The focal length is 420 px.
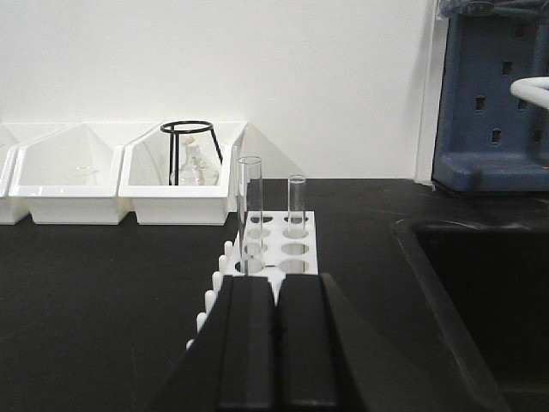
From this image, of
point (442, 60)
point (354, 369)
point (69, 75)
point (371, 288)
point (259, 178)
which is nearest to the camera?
point (354, 369)

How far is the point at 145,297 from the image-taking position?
0.456 metres

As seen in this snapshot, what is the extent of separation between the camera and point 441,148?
74.2 centimetres

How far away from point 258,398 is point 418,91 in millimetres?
750

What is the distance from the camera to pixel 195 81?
2.496ft

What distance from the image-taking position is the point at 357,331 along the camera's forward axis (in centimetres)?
8.8

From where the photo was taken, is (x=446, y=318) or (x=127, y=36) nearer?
(x=446, y=318)

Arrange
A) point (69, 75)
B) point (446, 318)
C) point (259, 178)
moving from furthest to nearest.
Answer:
point (69, 75) → point (446, 318) → point (259, 178)

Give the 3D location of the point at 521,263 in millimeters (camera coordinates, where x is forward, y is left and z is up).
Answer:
(596, -345, -99)

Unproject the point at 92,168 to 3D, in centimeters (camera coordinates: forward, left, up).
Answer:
(79.5, 33.6, 4.3)

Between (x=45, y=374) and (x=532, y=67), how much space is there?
77.7cm

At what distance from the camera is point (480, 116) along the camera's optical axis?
0.721 meters

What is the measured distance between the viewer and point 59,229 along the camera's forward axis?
2.035ft

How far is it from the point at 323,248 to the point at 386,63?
36.8 centimetres

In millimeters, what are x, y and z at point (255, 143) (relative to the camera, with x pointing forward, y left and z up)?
(794, 34, 90)

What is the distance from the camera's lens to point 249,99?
76.7cm

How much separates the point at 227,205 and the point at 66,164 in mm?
301

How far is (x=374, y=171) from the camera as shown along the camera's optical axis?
79.7 centimetres

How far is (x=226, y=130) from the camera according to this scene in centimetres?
77.4

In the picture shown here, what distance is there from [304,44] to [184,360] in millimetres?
711

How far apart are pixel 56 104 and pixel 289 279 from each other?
0.813 m

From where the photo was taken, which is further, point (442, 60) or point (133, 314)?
point (442, 60)

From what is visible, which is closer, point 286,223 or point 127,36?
point 286,223
